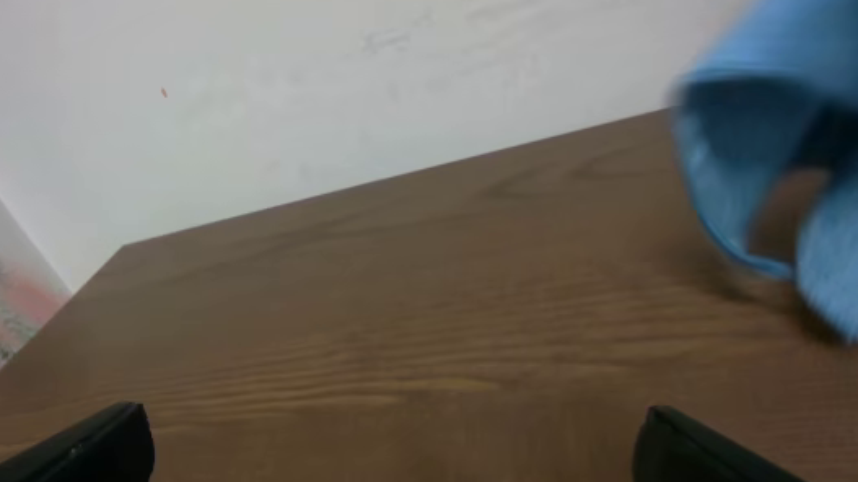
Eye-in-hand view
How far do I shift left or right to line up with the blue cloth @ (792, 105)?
Close to 19.0 cm right.
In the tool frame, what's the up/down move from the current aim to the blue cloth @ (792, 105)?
Moving 2.3 cm up aligns it.
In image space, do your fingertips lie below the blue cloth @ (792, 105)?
Yes.
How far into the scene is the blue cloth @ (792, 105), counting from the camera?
About 24.5 cm from the camera.
